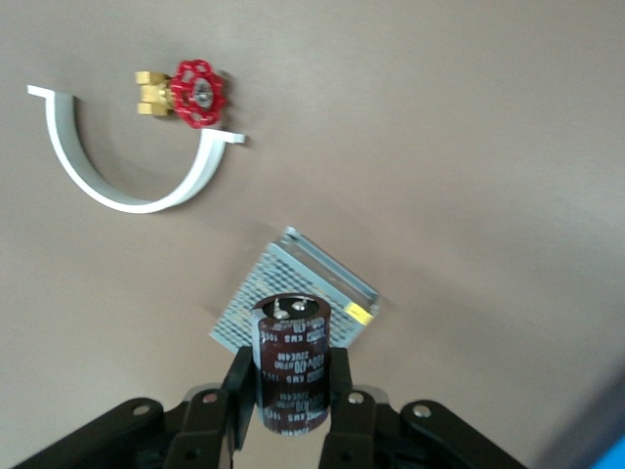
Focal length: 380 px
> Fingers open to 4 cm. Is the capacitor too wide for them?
No.
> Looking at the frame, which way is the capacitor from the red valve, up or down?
Down.
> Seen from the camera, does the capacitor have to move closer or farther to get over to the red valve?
Farther.
